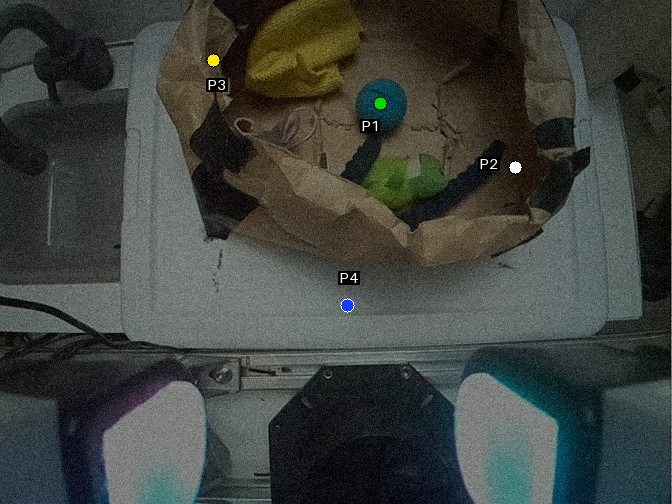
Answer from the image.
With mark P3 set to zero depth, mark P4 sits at 6.6 cm.
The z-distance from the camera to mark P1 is 26.5 cm.
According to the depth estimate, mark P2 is 28.2 cm from the camera.
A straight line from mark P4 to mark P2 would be 18.1 cm long.
